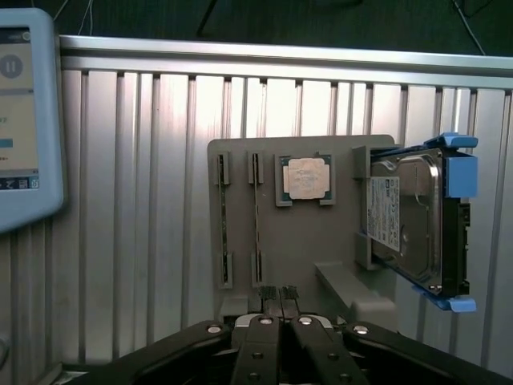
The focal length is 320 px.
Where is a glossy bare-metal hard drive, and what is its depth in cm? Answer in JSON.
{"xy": [418, 226], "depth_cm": 23.0}
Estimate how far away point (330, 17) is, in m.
1.149
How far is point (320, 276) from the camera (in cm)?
33.9
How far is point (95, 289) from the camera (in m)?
0.362
